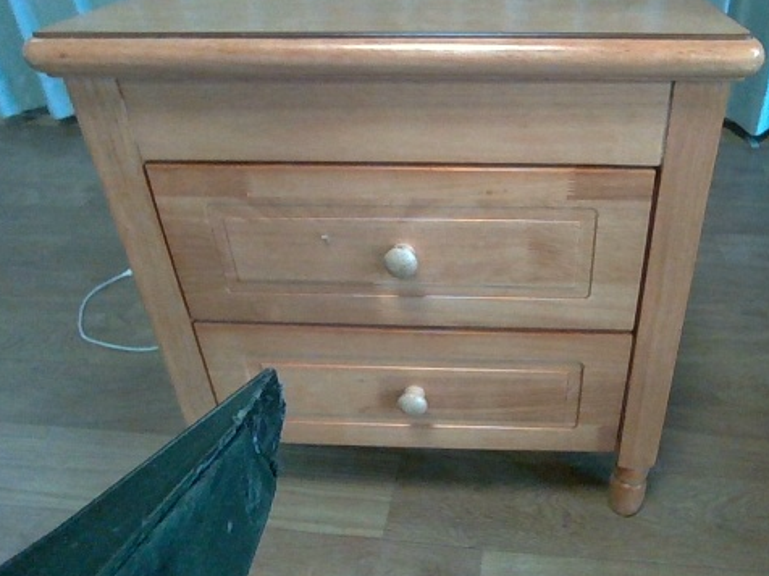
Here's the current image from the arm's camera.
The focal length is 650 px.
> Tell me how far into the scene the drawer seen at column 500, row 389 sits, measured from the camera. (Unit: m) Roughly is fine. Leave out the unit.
0.57
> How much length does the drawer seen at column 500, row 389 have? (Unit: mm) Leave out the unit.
369
